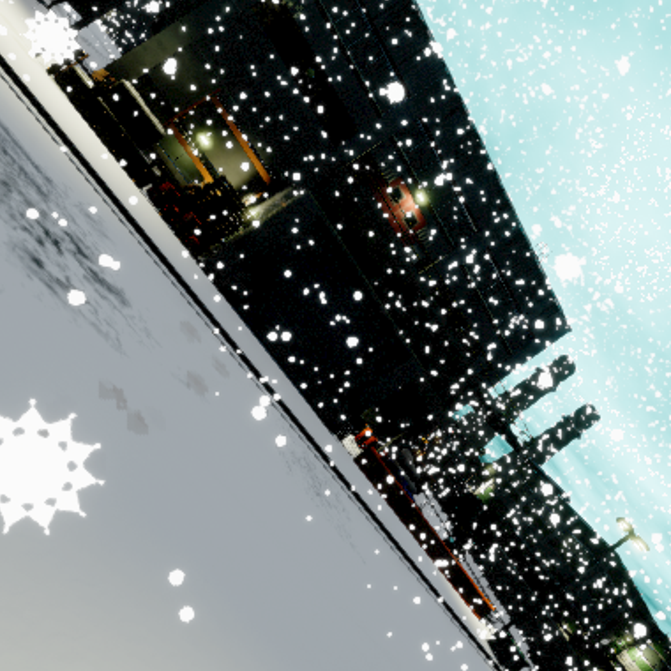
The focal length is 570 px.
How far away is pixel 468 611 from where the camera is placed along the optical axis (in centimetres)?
2791

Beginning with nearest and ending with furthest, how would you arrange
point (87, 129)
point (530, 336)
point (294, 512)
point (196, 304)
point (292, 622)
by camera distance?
point (292, 622), point (294, 512), point (196, 304), point (87, 129), point (530, 336)

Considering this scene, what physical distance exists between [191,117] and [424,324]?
16.0 m

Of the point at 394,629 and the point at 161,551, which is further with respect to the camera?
the point at 394,629

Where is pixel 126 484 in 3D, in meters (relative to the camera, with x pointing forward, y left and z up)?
(7.17, 2.49, -1.83)

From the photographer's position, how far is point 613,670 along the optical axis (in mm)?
67232

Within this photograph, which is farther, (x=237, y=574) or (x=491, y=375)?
(x=491, y=375)

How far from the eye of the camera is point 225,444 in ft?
38.1

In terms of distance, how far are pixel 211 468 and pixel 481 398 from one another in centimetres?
2672

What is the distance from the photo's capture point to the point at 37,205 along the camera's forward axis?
11086 mm

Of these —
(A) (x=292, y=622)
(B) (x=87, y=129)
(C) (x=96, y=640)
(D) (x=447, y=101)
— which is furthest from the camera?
(D) (x=447, y=101)

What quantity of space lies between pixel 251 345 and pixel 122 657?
15.8 metres

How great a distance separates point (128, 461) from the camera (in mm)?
7609

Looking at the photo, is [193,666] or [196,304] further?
[196,304]

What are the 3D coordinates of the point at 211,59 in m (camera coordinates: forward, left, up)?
(27.18, 5.46, 12.56)

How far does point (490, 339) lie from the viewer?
33.9m

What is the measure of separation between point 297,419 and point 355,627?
28.7 feet

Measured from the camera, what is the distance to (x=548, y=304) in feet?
111

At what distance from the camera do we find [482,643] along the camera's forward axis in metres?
24.9

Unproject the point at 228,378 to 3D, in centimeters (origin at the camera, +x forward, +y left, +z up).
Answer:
(1555, 275, -118)

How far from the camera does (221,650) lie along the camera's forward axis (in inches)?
257

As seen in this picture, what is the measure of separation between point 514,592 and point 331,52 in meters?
48.8

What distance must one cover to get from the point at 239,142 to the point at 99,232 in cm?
1610
